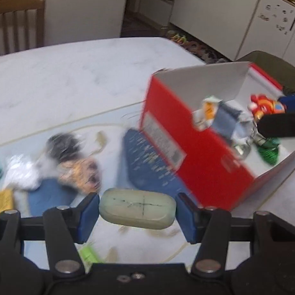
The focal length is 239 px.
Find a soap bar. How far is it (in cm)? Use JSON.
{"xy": [138, 209], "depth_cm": 15.0}
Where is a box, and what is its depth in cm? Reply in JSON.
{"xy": [195, 161], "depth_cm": 31.3}
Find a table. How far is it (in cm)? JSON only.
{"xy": [16, 90], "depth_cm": 42.6}
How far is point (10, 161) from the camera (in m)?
0.297
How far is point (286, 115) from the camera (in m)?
0.141
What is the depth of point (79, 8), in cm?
115.3
